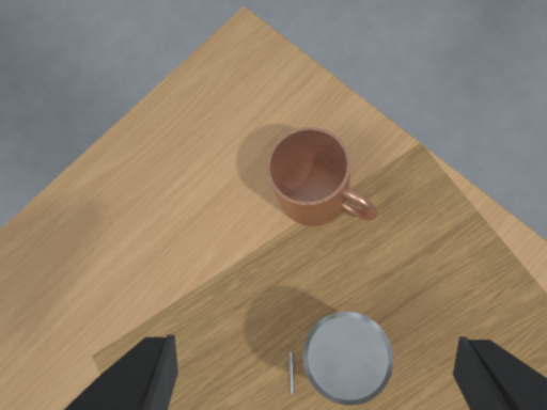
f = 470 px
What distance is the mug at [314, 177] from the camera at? 0.510 m
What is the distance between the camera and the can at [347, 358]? 0.341 m
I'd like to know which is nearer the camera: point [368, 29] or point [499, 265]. point [499, 265]
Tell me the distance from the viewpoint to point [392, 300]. 0.465 m
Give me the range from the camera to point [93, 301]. 0.512 m
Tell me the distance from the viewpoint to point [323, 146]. 0.478 m
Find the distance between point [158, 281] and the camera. 0.507 m
